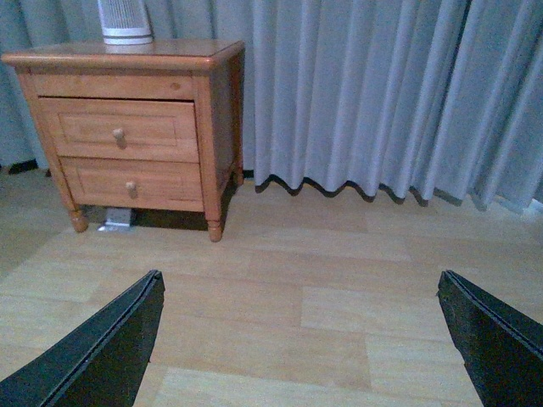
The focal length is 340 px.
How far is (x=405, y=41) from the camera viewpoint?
88.6 centimetres

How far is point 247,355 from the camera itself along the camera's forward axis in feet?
2.214

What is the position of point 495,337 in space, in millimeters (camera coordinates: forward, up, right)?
(78, -30, 52)

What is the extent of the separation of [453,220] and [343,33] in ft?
2.298

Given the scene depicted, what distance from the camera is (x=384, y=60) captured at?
923 mm

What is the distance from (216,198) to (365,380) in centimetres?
52.0

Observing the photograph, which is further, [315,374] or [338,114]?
[338,114]

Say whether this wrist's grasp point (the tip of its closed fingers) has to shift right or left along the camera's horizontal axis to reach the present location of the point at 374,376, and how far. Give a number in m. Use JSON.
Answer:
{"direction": "right", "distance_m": 0.189}

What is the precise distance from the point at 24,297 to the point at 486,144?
1285mm

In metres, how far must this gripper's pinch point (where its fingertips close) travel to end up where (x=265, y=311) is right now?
0.709

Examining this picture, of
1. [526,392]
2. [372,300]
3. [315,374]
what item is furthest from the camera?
[372,300]

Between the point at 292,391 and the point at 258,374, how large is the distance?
7.1 cm

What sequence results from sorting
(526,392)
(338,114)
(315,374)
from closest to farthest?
1. (526,392)
2. (315,374)
3. (338,114)

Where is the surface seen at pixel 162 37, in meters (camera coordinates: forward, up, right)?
(0.906, 0.459, -0.295)

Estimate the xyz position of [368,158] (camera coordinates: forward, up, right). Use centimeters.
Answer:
(107.2, 15.7, 30.8)

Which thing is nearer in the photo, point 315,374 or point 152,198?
point 315,374

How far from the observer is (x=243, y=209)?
116.5 cm

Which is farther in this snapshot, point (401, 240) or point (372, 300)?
point (401, 240)

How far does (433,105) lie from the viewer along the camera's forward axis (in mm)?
964

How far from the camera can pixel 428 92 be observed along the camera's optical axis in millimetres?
910

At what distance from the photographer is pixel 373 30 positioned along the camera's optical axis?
2.985 ft

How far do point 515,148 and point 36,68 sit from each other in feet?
4.087

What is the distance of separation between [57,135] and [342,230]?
2.720 ft

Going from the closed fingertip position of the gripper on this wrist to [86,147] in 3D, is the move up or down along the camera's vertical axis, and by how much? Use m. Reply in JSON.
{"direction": "up", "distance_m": 0.172}

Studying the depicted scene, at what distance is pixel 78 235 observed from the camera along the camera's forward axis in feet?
3.295

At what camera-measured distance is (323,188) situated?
45.12 inches

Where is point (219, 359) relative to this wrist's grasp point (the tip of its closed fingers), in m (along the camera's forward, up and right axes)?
(0.566, -0.278, -0.112)
